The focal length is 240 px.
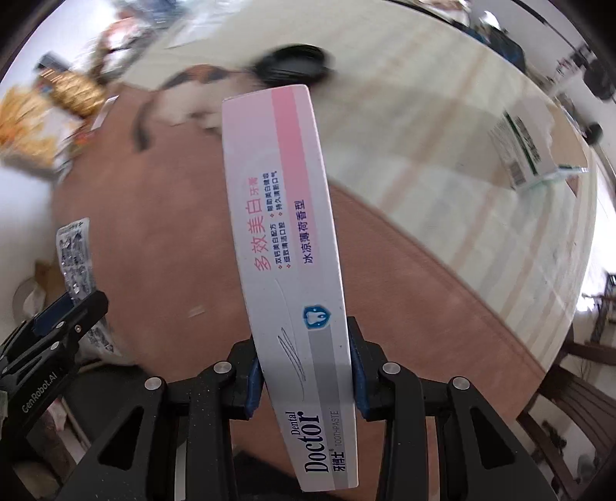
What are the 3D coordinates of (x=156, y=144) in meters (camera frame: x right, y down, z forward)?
(-0.193, -0.150, 0.237)

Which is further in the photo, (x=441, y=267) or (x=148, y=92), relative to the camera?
(x=148, y=92)

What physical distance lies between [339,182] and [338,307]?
5.55 inches

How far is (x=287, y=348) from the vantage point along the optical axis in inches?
3.40

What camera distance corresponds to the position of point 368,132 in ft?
0.635

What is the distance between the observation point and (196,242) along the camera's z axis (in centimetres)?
21.6

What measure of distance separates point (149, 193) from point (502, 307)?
41.3 centimetres

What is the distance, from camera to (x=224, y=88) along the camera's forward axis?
0.735 ft

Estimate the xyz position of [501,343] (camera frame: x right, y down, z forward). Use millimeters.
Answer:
(205, 87, 174)

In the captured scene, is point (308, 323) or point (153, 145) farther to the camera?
point (153, 145)

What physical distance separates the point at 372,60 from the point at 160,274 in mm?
340

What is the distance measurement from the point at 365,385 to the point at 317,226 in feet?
0.192

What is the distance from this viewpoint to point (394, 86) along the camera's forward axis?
7.49 inches

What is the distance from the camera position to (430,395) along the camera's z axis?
0.065 meters

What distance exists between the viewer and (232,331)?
0.676 ft

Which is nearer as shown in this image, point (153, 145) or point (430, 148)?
point (430, 148)

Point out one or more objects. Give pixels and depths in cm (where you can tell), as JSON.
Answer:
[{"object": "striped tabletop", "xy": [424, 135], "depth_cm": 18.5}, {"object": "blister pack", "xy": [75, 254]}]

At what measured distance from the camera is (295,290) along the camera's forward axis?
0.273 ft
